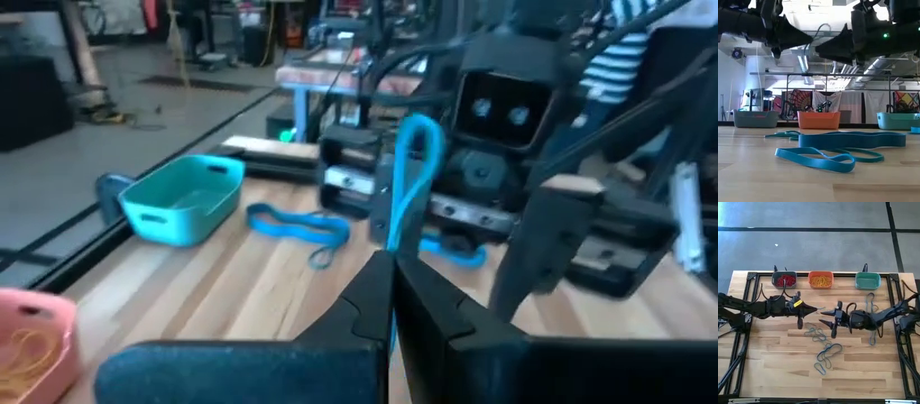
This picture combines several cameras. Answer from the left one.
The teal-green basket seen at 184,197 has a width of 16.1 cm.
